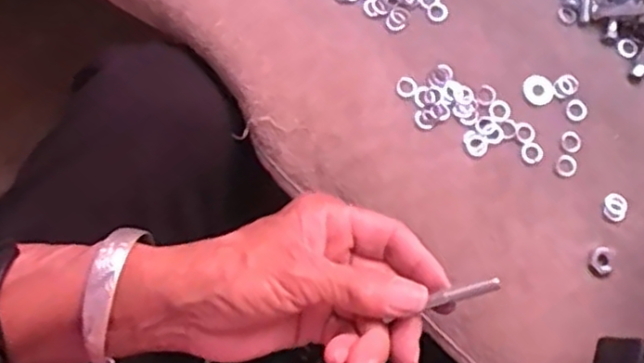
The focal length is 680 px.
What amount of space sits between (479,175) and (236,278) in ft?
0.49

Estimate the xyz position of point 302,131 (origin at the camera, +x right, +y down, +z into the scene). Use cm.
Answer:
(-1.0, -2.8, 38.3)

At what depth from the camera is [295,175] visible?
389 millimetres

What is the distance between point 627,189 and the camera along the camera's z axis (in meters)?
0.38

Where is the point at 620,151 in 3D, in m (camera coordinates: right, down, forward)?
(0.171, -0.017, 0.380)

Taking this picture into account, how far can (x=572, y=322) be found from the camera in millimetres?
363

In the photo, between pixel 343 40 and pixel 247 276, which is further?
pixel 343 40

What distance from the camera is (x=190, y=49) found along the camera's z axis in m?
0.41

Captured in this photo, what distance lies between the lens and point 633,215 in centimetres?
37.3

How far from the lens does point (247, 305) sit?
1.014 ft

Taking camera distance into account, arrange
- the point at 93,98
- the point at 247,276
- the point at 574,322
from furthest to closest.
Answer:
the point at 93,98 → the point at 574,322 → the point at 247,276

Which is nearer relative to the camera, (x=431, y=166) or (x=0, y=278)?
(x=0, y=278)

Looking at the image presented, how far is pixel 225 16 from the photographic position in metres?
0.40

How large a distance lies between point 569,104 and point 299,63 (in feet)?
0.52

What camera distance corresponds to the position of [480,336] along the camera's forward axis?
370mm

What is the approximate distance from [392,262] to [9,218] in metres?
0.21

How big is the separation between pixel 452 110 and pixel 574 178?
0.08 metres

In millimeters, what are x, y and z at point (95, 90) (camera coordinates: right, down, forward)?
(-129, -53, 400)

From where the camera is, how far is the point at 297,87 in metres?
0.38

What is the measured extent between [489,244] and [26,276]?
0.745ft

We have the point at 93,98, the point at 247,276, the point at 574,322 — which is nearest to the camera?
the point at 247,276

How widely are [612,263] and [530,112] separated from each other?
0.10 m
